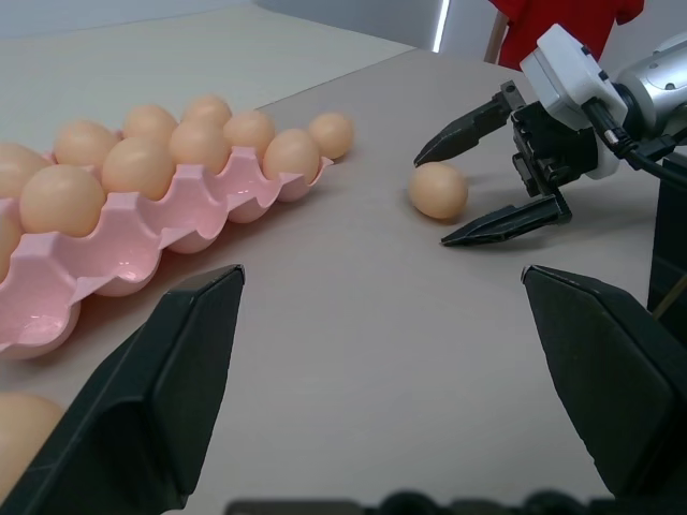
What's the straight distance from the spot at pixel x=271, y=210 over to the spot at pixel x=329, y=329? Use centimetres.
about 11.6 centimetres

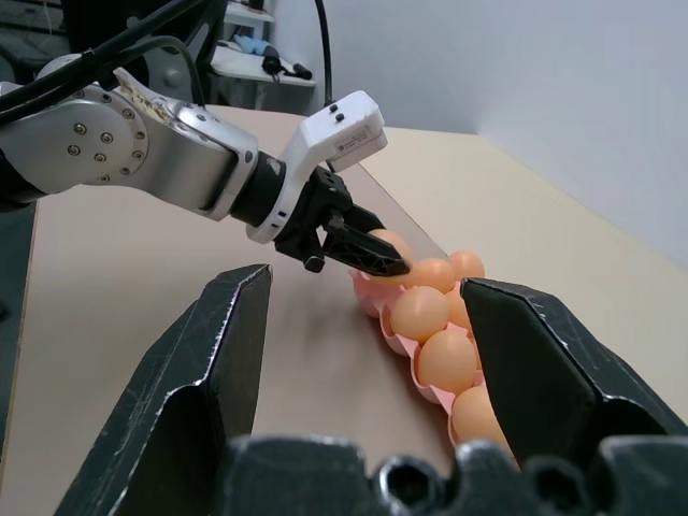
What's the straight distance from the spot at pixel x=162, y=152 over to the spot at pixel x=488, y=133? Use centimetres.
about 76.2 centimetres

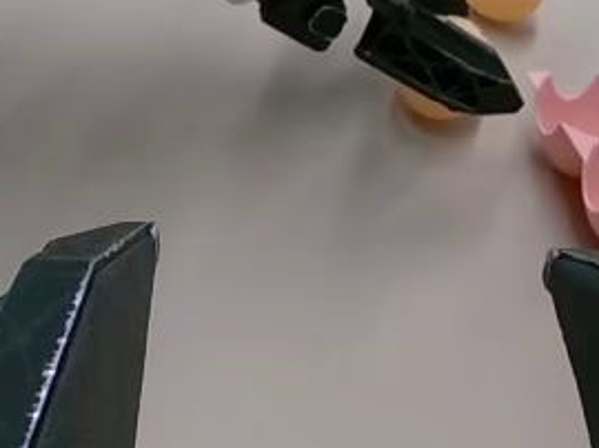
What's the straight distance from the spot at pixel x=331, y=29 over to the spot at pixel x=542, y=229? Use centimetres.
about 11.3 centimetres

